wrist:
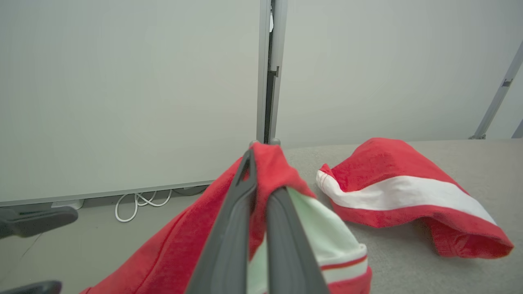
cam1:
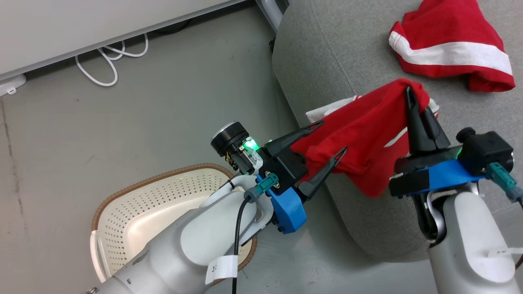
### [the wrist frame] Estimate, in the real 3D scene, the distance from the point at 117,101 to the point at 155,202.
0.403 meters

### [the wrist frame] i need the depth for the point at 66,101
0.541 meters

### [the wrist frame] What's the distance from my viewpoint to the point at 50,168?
0.617 meters

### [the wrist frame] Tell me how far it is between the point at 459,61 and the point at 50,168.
1.545 meters

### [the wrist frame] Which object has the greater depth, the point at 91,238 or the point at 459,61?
the point at 459,61

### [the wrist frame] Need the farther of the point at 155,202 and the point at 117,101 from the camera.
the point at 155,202

